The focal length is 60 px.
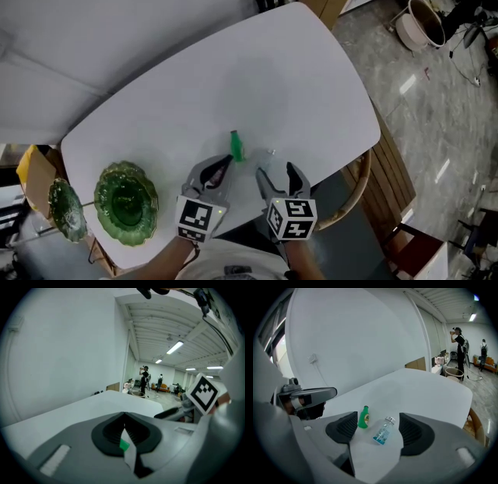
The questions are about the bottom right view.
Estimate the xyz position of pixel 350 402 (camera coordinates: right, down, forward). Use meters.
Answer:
(-0.175, 0.119, 0.363)

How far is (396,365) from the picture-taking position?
2.447ft

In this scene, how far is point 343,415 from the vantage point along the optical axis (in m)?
0.064

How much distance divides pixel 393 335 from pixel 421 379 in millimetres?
669

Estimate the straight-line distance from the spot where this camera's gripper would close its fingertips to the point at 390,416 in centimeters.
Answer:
12.0

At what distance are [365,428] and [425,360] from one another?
149.5 centimetres

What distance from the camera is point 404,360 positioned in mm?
768

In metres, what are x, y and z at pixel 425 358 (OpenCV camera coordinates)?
(1.006, -0.550, 0.927)

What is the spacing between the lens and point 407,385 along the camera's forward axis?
31.2 centimetres

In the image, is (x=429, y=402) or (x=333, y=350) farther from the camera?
(x=333, y=350)

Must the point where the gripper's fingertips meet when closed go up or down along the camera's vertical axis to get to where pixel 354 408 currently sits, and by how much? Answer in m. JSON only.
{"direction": "down", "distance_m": 0.081}

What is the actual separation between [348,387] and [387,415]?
1.841 ft

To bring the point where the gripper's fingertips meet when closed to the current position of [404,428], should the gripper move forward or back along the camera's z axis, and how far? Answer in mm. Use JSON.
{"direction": "back", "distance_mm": 42}

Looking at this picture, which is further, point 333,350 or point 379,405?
point 333,350

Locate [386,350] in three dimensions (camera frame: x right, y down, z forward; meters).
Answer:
(0.114, -0.409, 0.637)

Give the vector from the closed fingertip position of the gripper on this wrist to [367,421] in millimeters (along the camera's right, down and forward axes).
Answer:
(-23, 78, 75)

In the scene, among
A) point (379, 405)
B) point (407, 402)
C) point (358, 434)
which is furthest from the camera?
point (379, 405)

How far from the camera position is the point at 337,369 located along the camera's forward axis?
528 mm

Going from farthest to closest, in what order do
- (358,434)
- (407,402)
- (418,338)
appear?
(418,338) > (407,402) > (358,434)

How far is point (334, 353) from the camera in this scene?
0.469 m

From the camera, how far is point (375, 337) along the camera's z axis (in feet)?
1.788

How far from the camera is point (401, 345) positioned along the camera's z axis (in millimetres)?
680

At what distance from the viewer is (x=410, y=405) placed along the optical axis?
0.196 metres

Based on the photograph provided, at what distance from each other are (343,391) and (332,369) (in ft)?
0.863

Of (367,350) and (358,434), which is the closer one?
(358,434)

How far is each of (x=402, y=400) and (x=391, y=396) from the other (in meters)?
0.059

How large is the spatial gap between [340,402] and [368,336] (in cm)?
71.2
